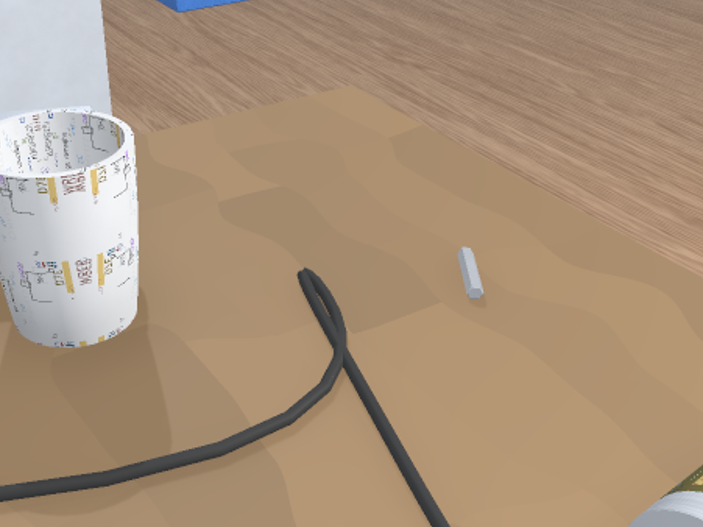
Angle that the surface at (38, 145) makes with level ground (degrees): 88
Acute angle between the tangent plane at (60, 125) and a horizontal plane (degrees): 89
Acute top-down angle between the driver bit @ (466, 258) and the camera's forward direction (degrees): 4
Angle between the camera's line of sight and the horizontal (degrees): 32
